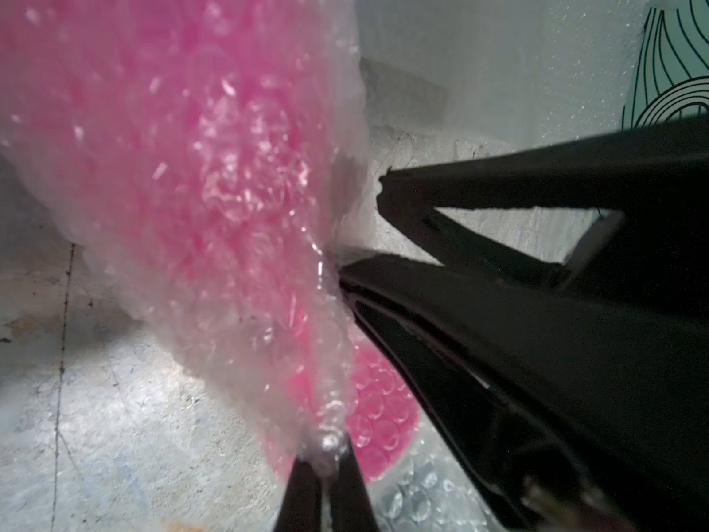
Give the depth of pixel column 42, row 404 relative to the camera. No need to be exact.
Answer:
10cm.
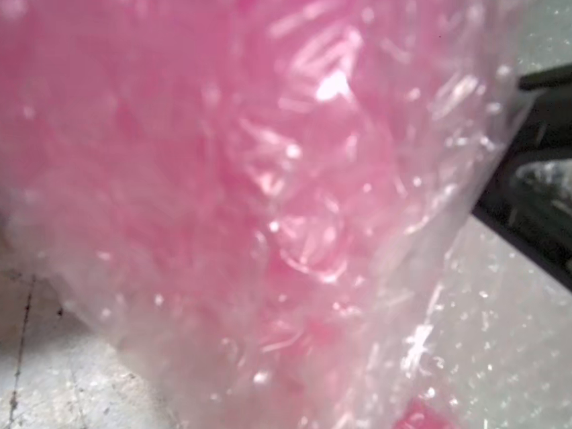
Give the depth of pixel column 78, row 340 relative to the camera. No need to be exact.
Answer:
12cm.
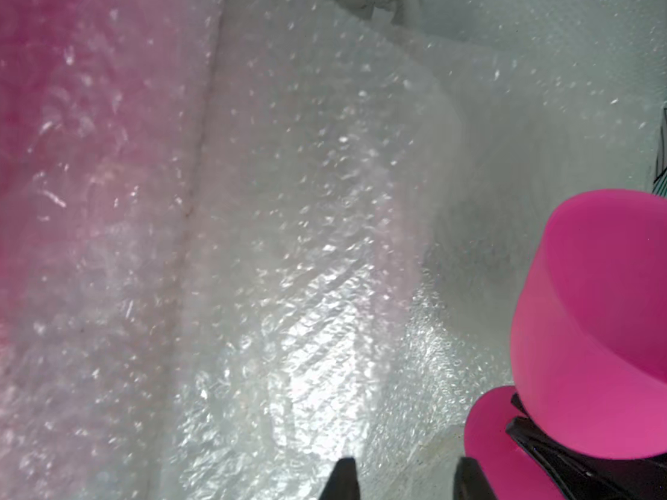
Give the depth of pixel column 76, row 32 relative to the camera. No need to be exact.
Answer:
12cm.
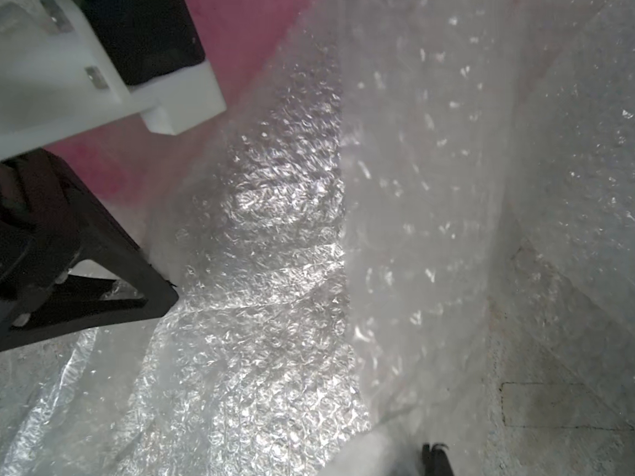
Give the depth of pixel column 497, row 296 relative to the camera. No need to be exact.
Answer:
17cm.
